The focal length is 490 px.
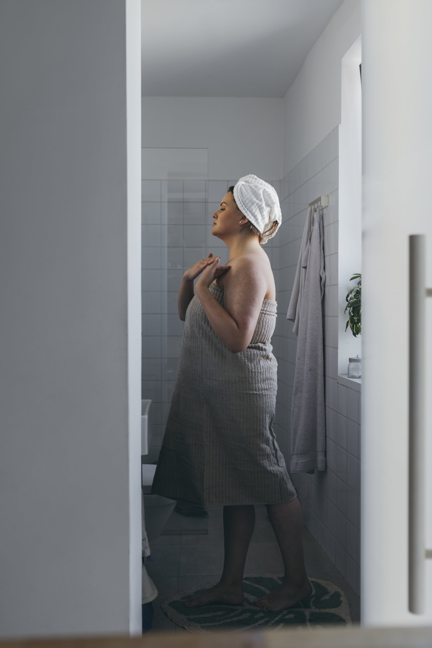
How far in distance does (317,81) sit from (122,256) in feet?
6.44

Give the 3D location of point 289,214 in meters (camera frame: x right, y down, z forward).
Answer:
(0.45, -0.68, 3.00)

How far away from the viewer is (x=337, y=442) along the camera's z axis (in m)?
2.08

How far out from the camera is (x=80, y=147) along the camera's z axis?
91 cm

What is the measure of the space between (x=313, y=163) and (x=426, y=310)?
2018mm

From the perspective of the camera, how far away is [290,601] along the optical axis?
67.1 inches

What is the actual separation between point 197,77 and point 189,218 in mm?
1156

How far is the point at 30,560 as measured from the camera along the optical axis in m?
0.92

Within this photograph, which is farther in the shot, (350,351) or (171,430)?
(350,351)

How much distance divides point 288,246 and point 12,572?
2459 millimetres

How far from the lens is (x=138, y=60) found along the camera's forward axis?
1.08m

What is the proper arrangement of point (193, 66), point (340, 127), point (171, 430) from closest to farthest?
point (171, 430) → point (340, 127) → point (193, 66)

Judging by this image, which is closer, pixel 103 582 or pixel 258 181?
pixel 103 582

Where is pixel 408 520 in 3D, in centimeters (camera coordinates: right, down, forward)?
(23, 24, 59)

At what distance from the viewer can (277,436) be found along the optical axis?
3.20 meters

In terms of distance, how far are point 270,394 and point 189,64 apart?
1997mm

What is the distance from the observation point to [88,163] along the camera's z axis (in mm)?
913

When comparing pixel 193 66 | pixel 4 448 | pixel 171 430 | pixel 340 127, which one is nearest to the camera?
pixel 4 448

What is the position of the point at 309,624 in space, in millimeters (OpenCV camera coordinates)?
(306, 985, 1599)

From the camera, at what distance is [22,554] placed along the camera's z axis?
36.0 inches

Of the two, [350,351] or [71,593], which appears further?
[350,351]

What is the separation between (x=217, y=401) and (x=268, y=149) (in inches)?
83.3

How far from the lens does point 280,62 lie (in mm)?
2680
